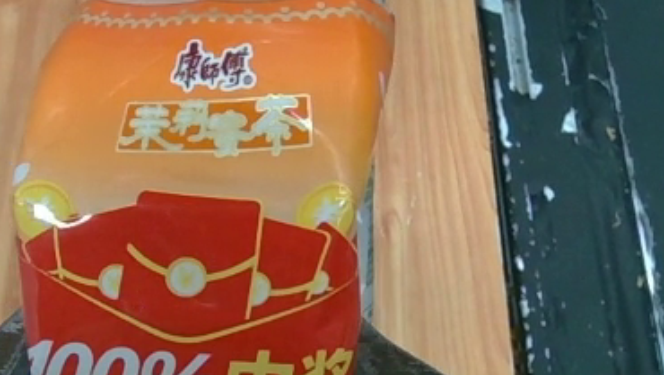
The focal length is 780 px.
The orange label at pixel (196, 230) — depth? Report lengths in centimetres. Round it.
~9cm
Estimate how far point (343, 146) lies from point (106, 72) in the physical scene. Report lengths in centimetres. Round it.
~3cm
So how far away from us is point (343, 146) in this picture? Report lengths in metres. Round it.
~0.09m
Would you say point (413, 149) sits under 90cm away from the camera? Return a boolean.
true
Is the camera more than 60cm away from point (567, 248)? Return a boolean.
false
